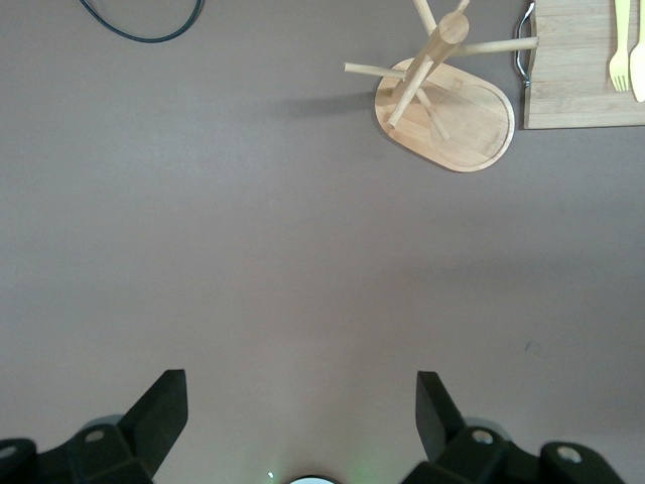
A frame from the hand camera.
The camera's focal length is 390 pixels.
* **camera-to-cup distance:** not visible
* **rack (x, y):** 442,102
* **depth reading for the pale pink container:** not in this picture
